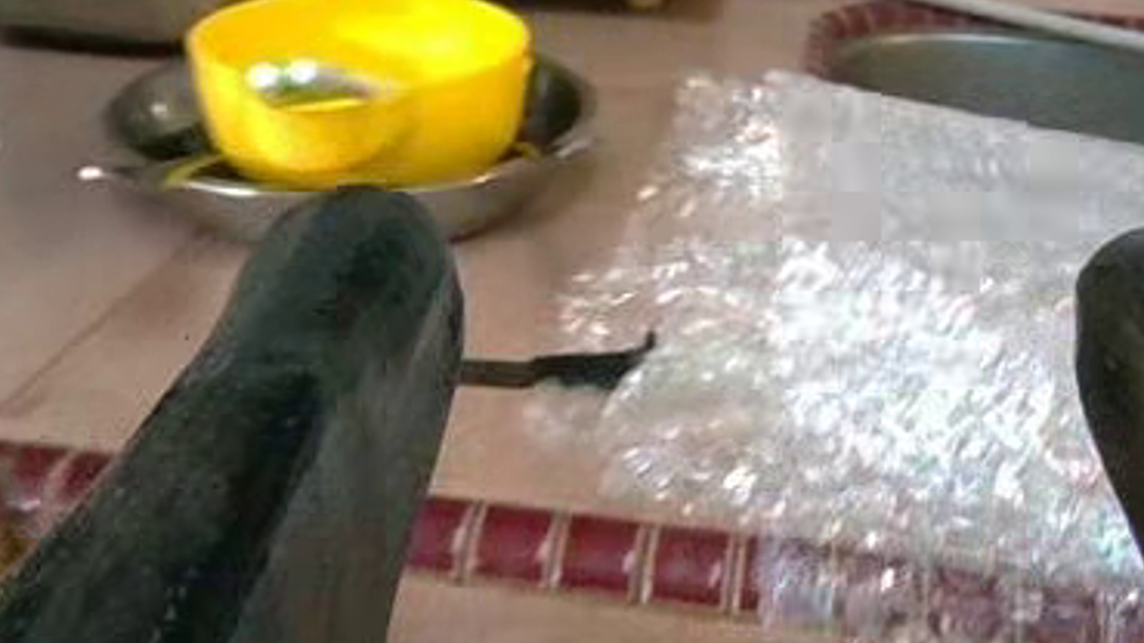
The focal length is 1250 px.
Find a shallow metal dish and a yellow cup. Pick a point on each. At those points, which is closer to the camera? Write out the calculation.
Shallow metal dish: pixel (165, 156), depth ~ 39.5 cm
Yellow cup: pixel (397, 38), depth ~ 45.8 cm
Comparison: 39.5 < 45.8
Answer: shallow metal dish
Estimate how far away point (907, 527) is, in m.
0.263
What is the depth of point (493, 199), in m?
0.389
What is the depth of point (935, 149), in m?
0.359
